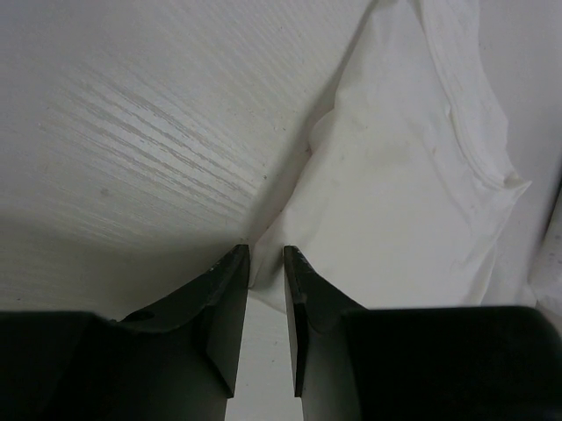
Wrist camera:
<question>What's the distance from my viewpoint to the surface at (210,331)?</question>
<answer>around 8.0 cm</answer>
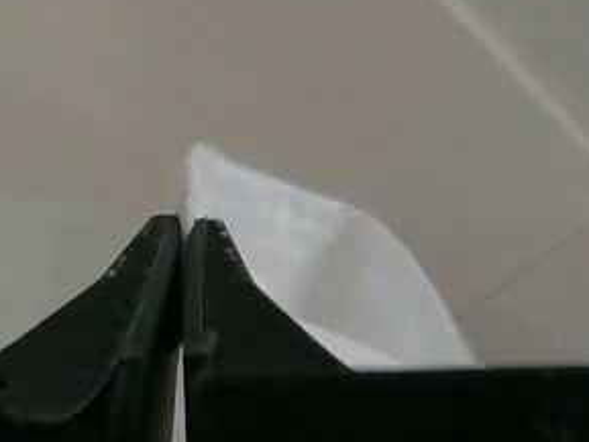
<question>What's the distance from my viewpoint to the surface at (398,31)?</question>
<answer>around 63.3 cm</answer>
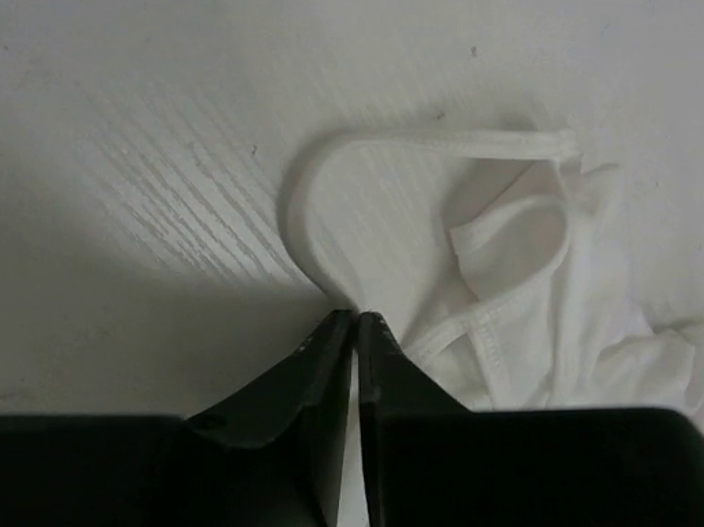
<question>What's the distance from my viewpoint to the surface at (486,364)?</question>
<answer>around 16.9 cm</answer>
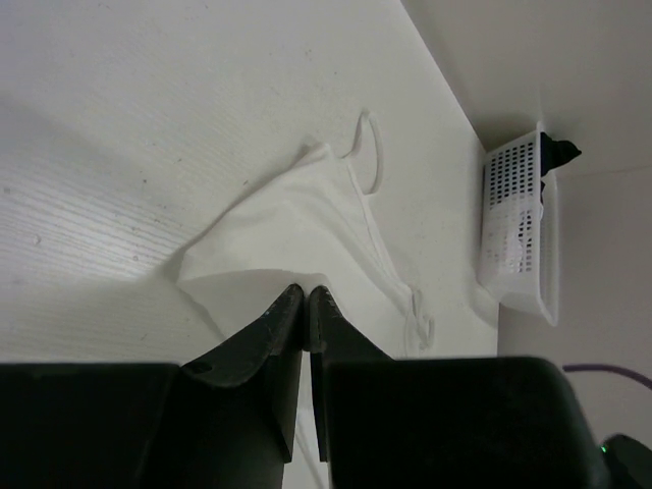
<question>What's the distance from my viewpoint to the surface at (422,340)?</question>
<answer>around 51.9 cm</answer>
